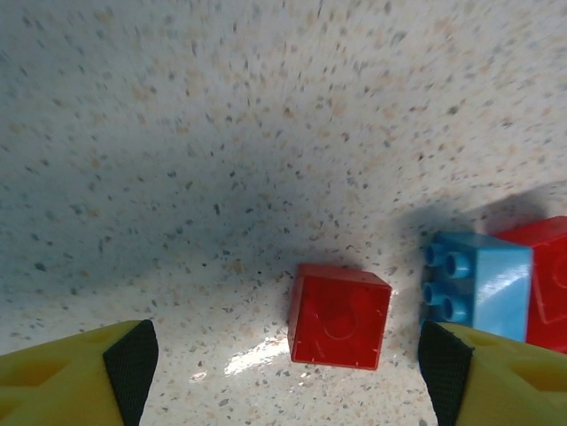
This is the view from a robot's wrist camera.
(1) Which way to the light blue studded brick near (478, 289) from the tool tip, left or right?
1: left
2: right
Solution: 2: right
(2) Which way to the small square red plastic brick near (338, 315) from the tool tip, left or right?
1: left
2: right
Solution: 2: right
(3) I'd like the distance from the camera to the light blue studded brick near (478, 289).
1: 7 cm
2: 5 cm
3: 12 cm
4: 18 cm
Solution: 3: 12 cm
